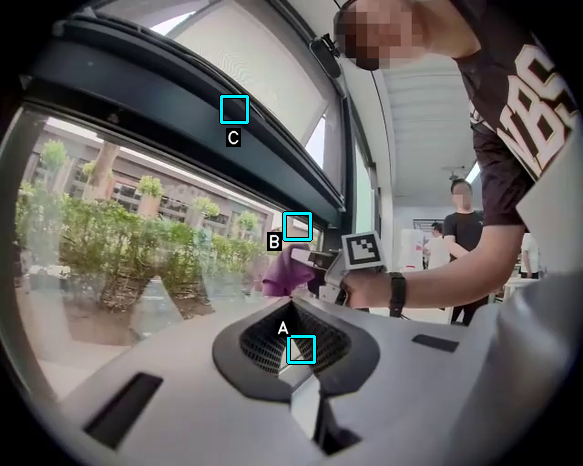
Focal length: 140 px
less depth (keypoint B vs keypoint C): keypoint C
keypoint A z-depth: 84 mm
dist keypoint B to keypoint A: 349 mm
